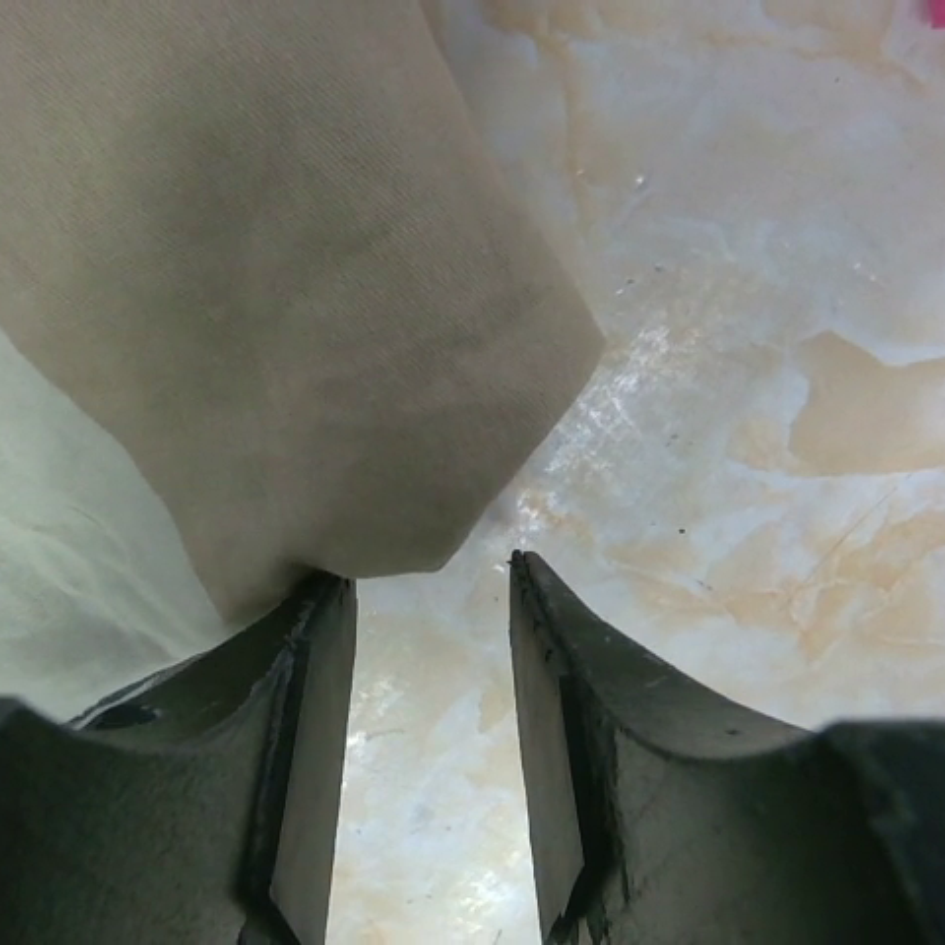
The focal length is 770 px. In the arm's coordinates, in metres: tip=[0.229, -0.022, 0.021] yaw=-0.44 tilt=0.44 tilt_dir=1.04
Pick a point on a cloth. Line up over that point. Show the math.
Cloth: at (233, 215)
Where the gripper would land: (432, 540)
Gap right in the picture: about -0.027 m
Gap up in the picture: about 0.068 m
Picture right, in the arm's axes = (cos(yaw), sin(yaw)) = (cos(-0.44), sin(-0.44)) = (0.905, -0.426)
Picture up, in the arm's axes = (-sin(yaw), cos(yaw)) = (0.426, 0.905)
Move = gap right * picture right + gap up * picture up = -0.027 * (0.905, -0.426) + 0.068 * (0.426, 0.905) = (0.005, 0.073) m
New position = tip + move = (0.229, -0.022) + (0.005, 0.073) = (0.234, 0.051) m
Length of the move = sqrt(0.005^2 + 0.073^2) = 0.073 m
Lined up before moving (within 0.02 m)? 0.073 >= 0.02, so no
